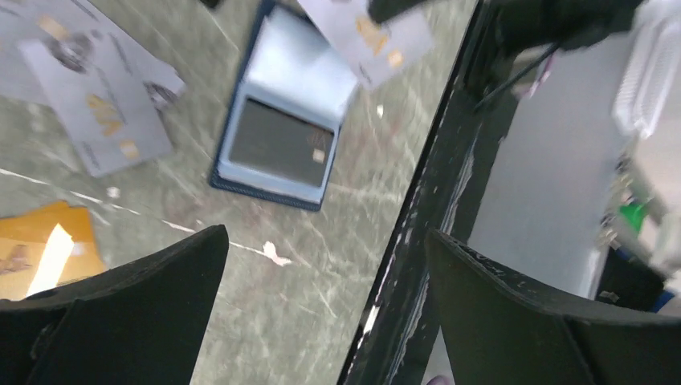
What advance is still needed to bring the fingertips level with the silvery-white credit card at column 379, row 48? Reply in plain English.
The silvery-white credit card at column 379, row 48: 0.126m.
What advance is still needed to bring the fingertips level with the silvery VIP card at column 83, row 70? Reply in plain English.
The silvery VIP card at column 83, row 70: 0.119m.
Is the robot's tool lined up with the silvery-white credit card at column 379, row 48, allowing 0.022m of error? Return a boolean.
false
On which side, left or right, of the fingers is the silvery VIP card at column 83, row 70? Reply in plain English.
My answer: left.
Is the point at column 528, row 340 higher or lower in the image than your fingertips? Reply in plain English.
In the image, the point at column 528, row 340 appears lower than the fingertips.
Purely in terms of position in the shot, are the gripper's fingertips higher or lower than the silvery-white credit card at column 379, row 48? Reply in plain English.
In the shot, the gripper's fingertips appear lower than the silvery-white credit card at column 379, row 48.
